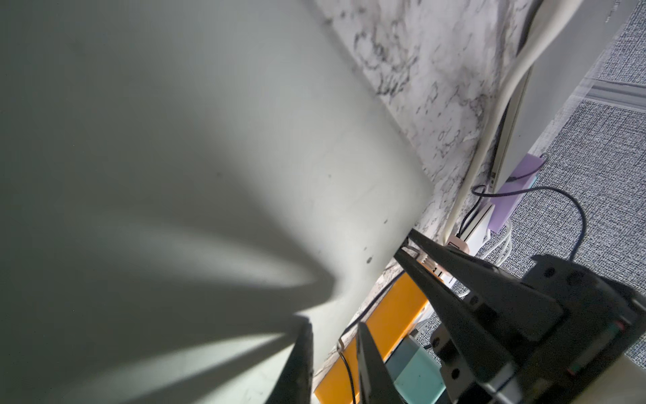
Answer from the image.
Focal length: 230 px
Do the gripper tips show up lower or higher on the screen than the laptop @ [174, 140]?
Lower
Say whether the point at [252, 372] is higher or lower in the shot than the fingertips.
Lower
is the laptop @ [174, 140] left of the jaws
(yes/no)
Yes
